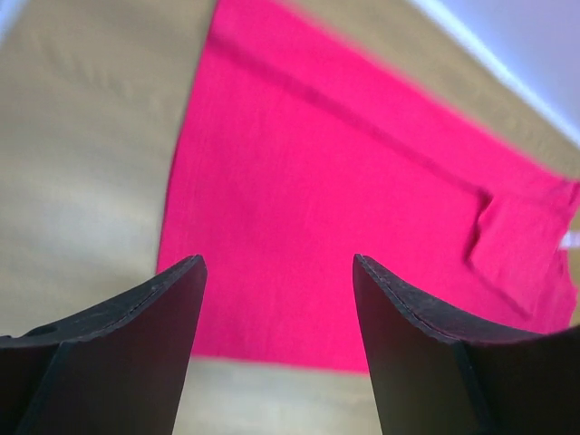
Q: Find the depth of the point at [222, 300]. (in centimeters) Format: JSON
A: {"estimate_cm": 32.3}
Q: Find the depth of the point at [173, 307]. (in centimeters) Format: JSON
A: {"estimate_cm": 10.9}
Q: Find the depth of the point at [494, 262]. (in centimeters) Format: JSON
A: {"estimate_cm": 49.0}
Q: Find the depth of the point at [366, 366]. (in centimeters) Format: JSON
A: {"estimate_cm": 38.9}
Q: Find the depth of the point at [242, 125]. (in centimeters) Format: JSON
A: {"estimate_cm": 34.1}
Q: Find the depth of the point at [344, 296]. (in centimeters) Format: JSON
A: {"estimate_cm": 38.3}
